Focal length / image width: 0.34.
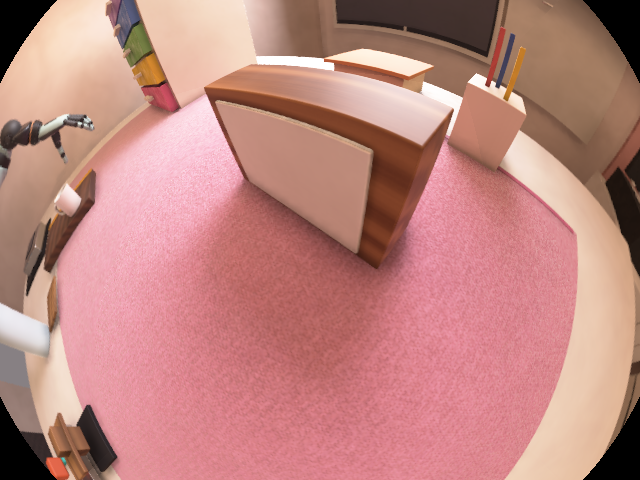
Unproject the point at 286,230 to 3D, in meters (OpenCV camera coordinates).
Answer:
(-0.046, -0.013, 0.292)

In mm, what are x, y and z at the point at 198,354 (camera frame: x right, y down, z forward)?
(-154, 146, 216)

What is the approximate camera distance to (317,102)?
0.424 feet

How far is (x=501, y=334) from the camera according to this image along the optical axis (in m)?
0.191

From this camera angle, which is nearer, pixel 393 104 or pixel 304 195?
pixel 393 104

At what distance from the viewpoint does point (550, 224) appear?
0.838 ft

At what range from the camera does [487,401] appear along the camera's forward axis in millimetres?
153

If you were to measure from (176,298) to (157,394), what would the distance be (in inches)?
5.98

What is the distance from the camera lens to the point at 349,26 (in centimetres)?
137.5

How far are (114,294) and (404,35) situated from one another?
7.876 ft

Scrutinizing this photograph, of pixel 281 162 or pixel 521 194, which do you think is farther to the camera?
pixel 521 194

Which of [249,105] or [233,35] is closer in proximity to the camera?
[249,105]

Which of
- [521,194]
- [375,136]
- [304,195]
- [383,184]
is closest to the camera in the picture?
[375,136]

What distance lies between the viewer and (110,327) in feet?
0.753

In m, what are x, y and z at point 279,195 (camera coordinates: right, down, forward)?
(-0.055, -0.061, 0.284)

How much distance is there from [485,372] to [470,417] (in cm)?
6.0

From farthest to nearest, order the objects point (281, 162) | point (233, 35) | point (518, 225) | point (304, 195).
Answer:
point (233, 35)
point (518, 225)
point (304, 195)
point (281, 162)

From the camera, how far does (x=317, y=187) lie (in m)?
0.200

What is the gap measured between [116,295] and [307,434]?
0.389m

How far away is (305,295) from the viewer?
24.7 cm

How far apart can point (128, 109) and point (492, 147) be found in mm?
1978

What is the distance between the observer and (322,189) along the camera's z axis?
0.646 ft

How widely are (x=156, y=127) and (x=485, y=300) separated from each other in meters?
1.049
